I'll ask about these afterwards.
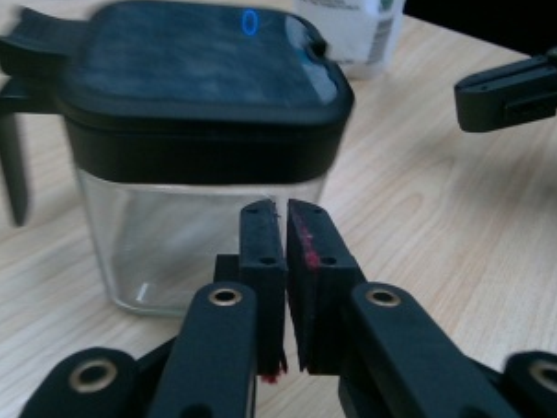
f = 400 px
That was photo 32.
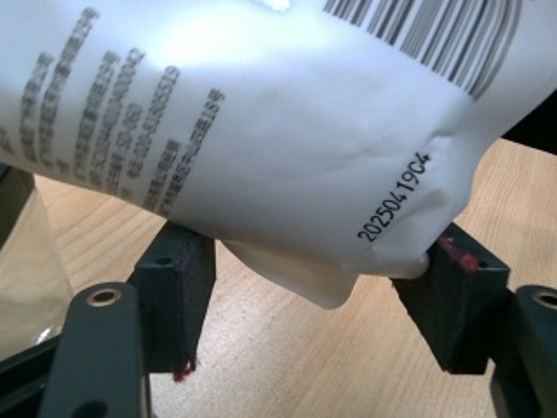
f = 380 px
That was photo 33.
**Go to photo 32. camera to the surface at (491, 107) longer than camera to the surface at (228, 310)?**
yes

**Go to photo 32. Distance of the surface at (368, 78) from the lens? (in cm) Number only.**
43.2

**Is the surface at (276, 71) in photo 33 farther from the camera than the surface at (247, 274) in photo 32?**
no

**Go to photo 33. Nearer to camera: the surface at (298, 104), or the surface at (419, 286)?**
surface at (298, 104)

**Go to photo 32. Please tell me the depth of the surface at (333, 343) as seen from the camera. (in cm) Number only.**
8.4

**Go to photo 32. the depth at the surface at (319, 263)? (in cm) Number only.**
8.2

